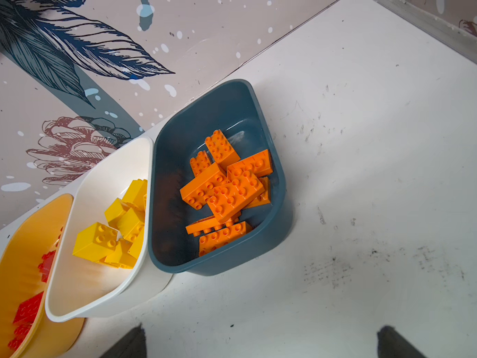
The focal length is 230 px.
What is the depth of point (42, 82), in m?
0.46
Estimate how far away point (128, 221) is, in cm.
34.3
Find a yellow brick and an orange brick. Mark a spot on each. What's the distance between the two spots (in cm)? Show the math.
Yellow brick: pixel (95, 240), depth: about 30.6 cm
Orange brick: pixel (211, 178), depth: about 31.1 cm
Offset across the image: about 17.0 cm
Depth offset = 31.1 - 30.6 = 0.5 cm
Total distance = sqrt(offset across the image^2 + depth offset^2) = sqrt(17.0^2 + 0.5^2) = 17.0 cm
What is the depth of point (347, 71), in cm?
33.8
